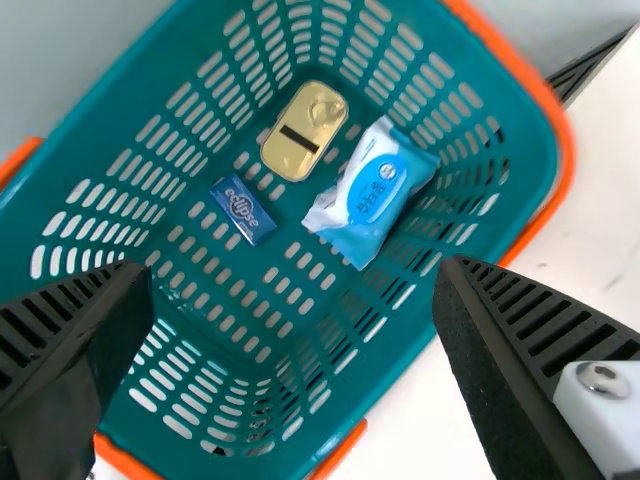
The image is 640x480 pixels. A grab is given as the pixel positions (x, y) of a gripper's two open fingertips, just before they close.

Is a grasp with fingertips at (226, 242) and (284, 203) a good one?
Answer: Yes

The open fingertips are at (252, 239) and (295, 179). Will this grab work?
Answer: No

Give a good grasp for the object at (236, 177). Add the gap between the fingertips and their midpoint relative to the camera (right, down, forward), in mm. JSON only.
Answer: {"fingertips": [[224, 226], [266, 192]], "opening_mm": 61, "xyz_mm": [-83, -27, 438]}

